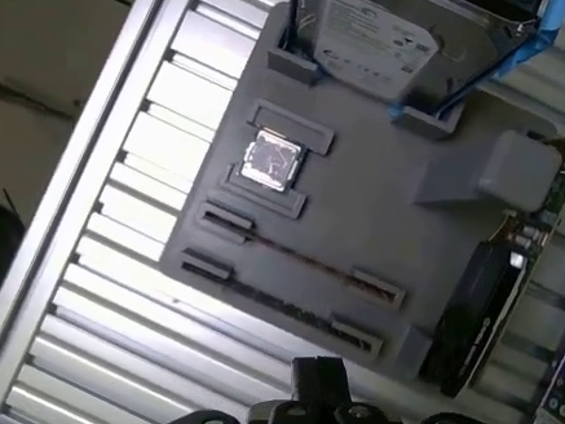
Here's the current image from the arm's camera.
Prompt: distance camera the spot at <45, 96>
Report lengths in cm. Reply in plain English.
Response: The spot at <45, 96> sits 117.3 cm from the camera.

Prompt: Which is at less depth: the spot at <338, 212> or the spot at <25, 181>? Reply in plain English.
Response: Weighing the spot at <338, 212> against the spot at <25, 181> for camera distance, the nearer is the spot at <338, 212>.

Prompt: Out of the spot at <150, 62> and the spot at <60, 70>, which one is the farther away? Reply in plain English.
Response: Comparing the spot at <150, 62> with the spot at <60, 70>, the object at greater depth is the spot at <60, 70>.

